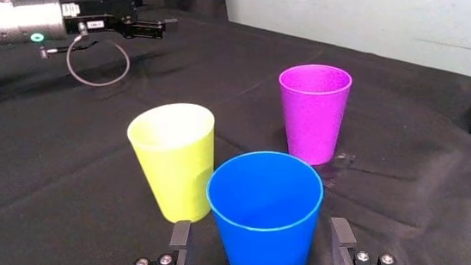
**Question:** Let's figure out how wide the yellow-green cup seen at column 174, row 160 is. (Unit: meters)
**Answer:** About 0.054 m across.

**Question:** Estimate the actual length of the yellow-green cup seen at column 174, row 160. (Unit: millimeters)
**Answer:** I'd guess 95 mm.

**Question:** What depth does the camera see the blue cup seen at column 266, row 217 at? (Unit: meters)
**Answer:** 0.228 m from the camera.

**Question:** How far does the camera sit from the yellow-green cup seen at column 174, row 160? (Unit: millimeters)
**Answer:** I'd say 227 mm.

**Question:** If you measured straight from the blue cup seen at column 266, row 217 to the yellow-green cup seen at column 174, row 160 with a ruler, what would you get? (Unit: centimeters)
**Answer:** About 7.3 cm.

